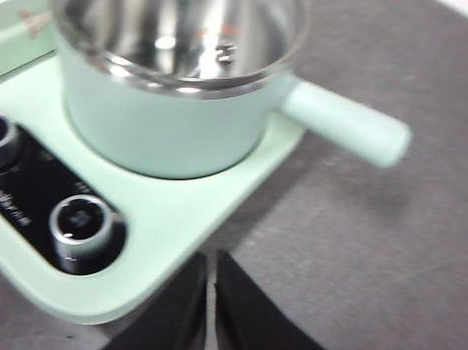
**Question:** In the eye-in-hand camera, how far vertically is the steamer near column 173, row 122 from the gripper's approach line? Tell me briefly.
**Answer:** Should be 0.1 centimetres up.

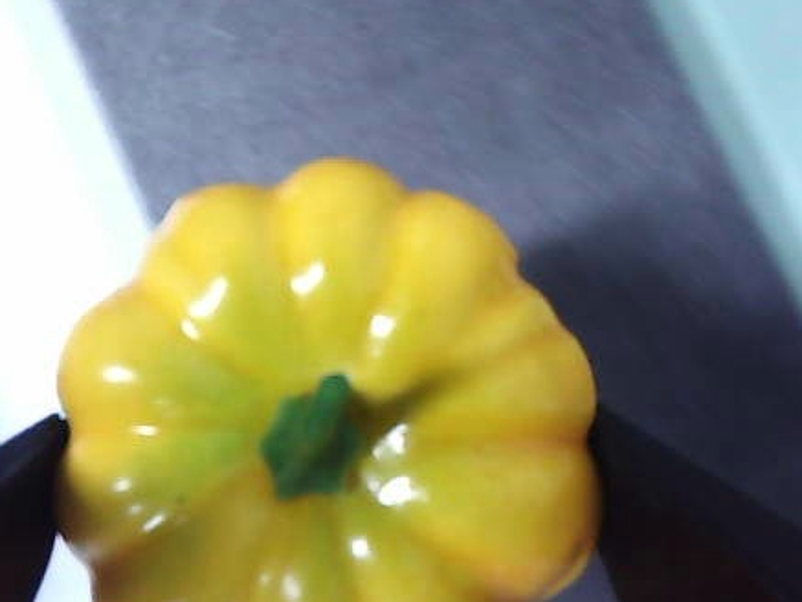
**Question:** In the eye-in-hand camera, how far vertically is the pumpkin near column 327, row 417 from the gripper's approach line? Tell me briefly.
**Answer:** Should be 1.6 centimetres up.

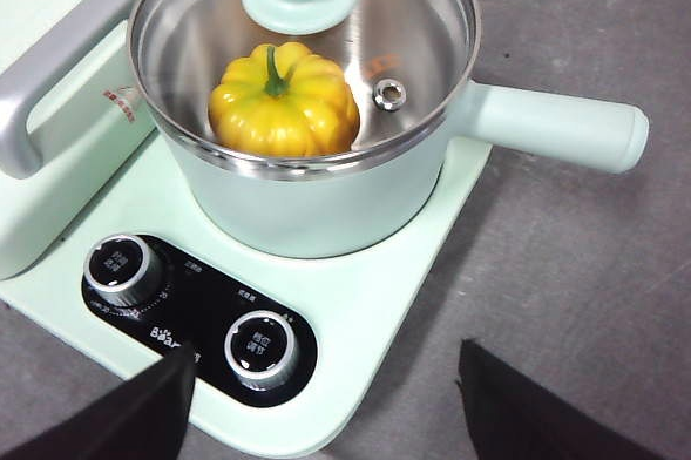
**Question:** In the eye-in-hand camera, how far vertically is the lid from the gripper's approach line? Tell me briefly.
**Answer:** Should be 7.3 centimetres up.

